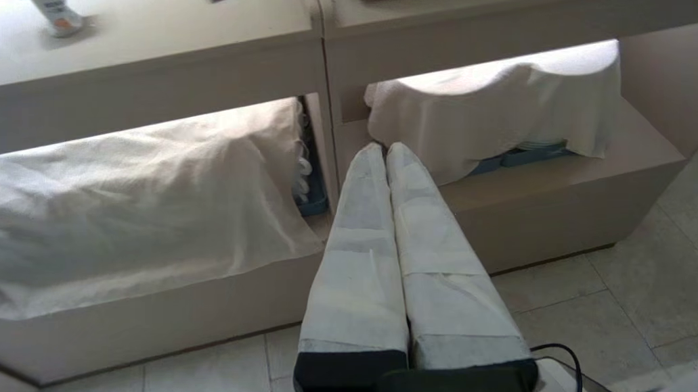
Input: How far away from the viewer does the cup at pixel <54, 3> sit in meters? Digits only.
Output: 0.535
Input: How far away from the viewer does point <165, 337> sit in meters? Digits only.
Output: 1.115
Input: How far away from the viewer does point <215, 225> sit in meters? Digits only.
Output: 0.902
Input: How far away from the viewer does point <680, 283> sit in meters? Digits only.
Output: 1.300
Input: How far away from the viewer does point <53, 339> sit in meters? Digits only.
Output: 0.995
